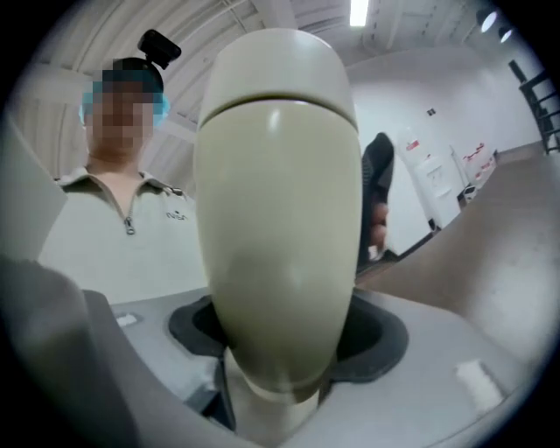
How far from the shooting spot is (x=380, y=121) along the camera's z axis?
1.17m

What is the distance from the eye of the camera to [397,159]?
1035 mm

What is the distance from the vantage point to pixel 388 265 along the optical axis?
126.2 cm

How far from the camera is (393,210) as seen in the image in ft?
3.66
